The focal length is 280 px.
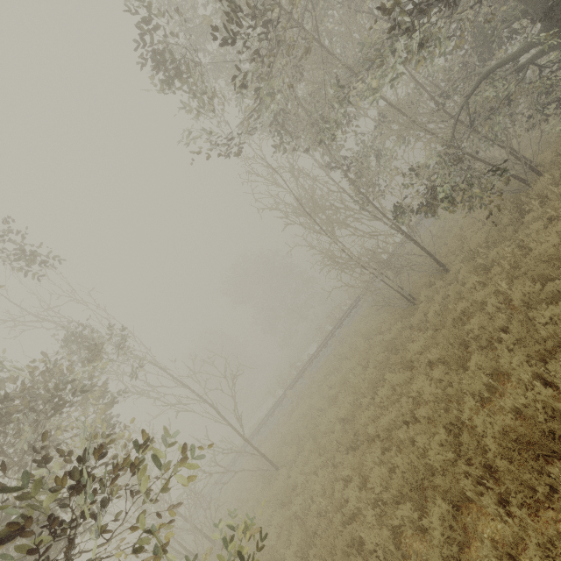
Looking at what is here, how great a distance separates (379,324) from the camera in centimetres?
1548

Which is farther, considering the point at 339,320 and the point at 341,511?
the point at 339,320

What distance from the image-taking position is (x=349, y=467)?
8328 millimetres

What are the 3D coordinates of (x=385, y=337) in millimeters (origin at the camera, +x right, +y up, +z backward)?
(4718, -2586, -12633)

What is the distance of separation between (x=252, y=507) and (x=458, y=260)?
14.8 meters

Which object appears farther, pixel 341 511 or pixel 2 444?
pixel 341 511

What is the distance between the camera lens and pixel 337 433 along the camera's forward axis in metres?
10.2

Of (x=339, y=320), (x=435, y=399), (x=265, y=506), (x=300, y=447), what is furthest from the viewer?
(x=339, y=320)

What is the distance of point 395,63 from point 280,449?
55.1 ft

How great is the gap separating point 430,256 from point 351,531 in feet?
32.1

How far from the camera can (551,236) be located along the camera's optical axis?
23.9 feet

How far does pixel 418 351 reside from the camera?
9359 millimetres

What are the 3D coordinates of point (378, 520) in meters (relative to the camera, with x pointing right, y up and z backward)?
(2.15, -5.28, -6.18)

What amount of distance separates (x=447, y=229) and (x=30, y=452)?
17.5m

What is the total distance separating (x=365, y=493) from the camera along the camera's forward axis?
6777mm

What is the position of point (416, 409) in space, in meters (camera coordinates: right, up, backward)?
(3.68, -3.49, -7.57)

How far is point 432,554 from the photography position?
4.23 metres

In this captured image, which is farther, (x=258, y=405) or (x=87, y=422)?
(x=258, y=405)

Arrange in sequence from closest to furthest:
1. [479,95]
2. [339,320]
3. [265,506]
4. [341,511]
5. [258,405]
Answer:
1. [341,511]
2. [479,95]
3. [265,506]
4. [339,320]
5. [258,405]

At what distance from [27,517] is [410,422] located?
7438 mm

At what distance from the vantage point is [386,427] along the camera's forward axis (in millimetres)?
8383

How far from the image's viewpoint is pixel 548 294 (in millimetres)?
6062
